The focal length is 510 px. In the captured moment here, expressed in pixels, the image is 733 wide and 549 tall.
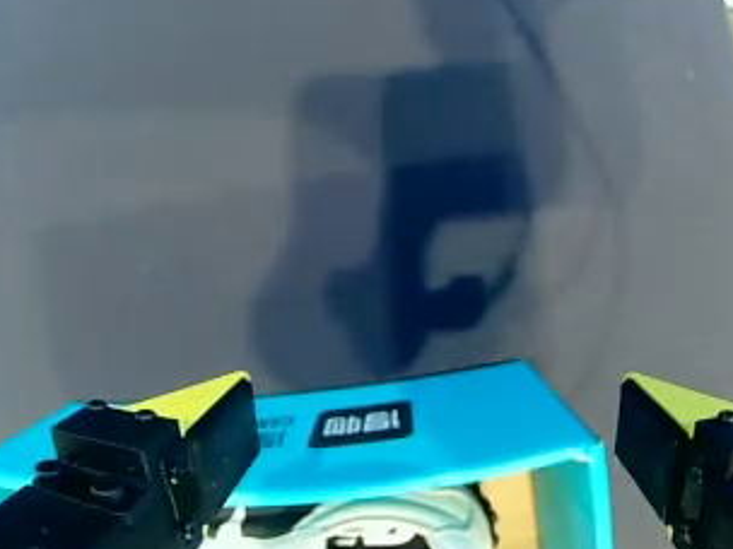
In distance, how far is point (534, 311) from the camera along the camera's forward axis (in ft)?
1.112

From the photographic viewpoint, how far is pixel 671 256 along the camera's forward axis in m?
0.329

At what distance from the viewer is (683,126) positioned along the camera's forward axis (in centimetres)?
31.8

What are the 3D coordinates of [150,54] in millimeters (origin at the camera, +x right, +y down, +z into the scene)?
(-170, -158, 337)

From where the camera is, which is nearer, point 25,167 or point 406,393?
point 406,393

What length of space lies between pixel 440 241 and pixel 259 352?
148 millimetres

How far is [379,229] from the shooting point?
34.0 cm

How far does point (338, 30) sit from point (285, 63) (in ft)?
0.145

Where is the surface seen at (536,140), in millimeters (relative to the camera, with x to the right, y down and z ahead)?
(116, -90, 327)

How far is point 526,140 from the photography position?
327mm

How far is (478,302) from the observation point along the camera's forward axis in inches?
13.41

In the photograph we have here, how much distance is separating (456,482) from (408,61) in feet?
0.871

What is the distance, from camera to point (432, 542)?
0.252m

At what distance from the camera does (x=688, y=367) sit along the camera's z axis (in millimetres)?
336

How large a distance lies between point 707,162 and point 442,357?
25.0 cm

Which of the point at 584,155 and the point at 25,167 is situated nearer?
the point at 584,155

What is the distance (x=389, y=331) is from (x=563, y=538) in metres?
0.183

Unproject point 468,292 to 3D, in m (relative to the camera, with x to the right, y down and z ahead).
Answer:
(0.069, 0.013, 0.340)

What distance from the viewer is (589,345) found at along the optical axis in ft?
1.113

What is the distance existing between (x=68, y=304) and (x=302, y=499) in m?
0.266
